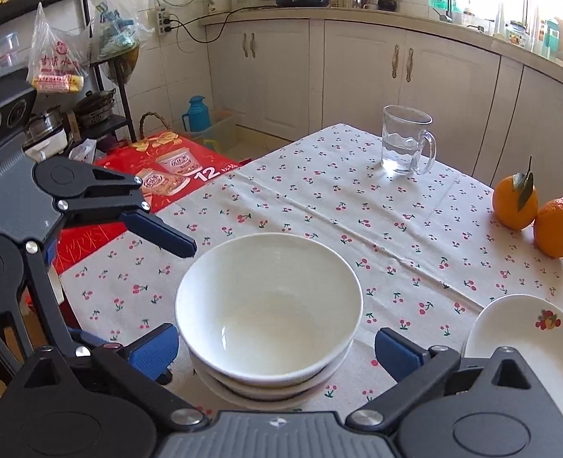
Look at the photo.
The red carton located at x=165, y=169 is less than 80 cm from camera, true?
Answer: yes
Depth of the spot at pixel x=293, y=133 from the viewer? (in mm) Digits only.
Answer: 1616
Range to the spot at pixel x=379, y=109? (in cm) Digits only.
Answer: 120.3
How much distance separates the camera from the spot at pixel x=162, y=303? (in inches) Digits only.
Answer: 11.2
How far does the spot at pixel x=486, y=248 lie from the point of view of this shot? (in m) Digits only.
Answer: 0.343
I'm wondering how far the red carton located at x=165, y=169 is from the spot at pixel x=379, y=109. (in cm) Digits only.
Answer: 99.5
